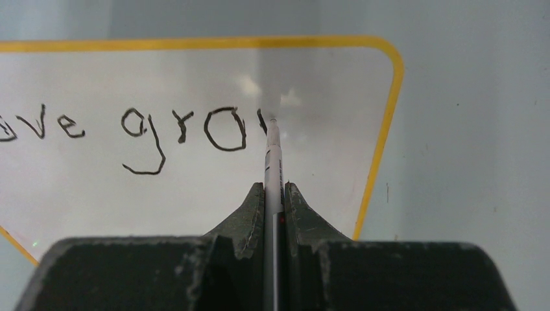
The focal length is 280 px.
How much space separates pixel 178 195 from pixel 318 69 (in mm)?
155

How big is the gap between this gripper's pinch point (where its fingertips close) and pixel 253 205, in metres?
0.04

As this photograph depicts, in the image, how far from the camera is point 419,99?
0.38 meters

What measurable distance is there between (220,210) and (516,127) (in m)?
0.40

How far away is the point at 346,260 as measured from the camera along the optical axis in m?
0.03

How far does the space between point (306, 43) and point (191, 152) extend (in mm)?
114

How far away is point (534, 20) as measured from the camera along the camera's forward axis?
391mm

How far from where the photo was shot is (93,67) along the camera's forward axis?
6.71 inches

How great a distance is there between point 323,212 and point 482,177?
9.90 inches

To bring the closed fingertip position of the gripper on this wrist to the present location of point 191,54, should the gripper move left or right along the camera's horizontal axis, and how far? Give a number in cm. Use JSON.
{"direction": "left", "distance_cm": 5.1}

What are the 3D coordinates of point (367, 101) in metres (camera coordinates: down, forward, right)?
(-0.037, 0.186, 0.060)

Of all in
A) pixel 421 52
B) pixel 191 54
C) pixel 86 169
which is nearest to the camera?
pixel 191 54

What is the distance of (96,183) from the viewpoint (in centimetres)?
23.0

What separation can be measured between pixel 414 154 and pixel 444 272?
0.37m

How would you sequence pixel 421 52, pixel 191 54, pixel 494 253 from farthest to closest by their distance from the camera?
pixel 421 52 → pixel 494 253 → pixel 191 54

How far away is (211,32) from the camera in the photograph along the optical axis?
40.0 cm

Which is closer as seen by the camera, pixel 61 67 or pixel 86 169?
pixel 61 67

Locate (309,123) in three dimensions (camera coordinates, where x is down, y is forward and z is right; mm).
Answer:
(-23, 196, 22)

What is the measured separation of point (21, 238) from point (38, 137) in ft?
0.46

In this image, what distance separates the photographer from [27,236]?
27.1cm

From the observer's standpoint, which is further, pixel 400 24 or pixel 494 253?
pixel 400 24

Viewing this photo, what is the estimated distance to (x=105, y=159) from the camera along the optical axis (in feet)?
0.70

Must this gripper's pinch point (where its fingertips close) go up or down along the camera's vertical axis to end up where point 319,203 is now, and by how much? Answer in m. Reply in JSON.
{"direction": "down", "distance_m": 0.024}

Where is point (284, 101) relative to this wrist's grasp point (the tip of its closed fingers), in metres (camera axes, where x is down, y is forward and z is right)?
(-0.054, 0.036, 0.005)

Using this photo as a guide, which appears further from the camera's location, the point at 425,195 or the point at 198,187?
the point at 425,195

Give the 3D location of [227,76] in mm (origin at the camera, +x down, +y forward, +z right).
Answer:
(-51, 174, -31)

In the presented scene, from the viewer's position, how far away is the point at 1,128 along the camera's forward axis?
197 millimetres
